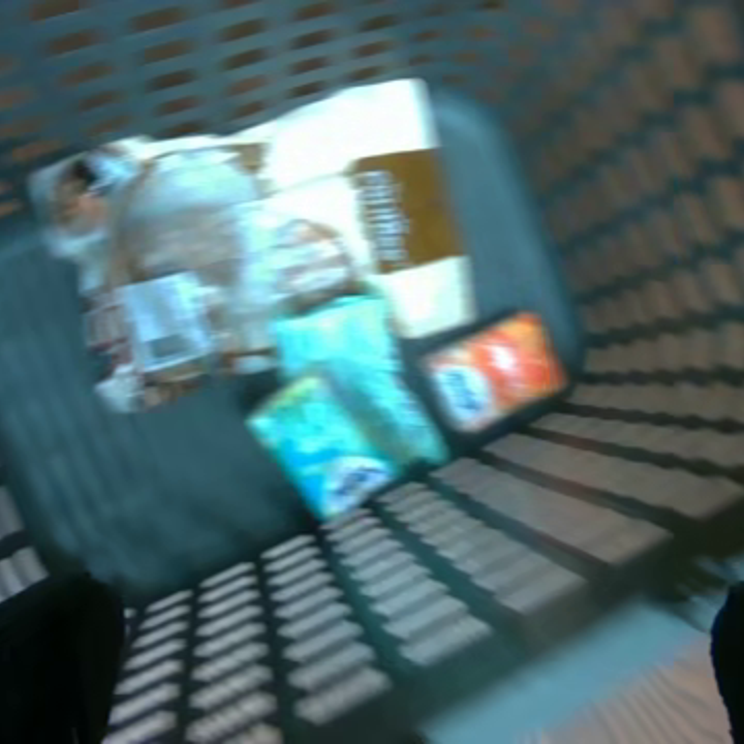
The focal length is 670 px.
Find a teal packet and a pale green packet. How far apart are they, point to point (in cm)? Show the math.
Teal packet: pixel (306, 426), depth ≈ 36.9 cm
Pale green packet: pixel (337, 339), depth ≈ 39.3 cm
Gap in the image plane ≈ 5.1 cm
Depth gap = 39.3 − 36.9 = 2.4 cm
Distance = √(gap in the image plane² + depth gap²) = √(5.1² + 2.4²) = 5.6 cm
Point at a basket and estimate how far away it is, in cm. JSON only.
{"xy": [742, 275], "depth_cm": 31.3}
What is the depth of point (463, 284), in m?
0.44
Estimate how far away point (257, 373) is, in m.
0.41
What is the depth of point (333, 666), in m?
0.23
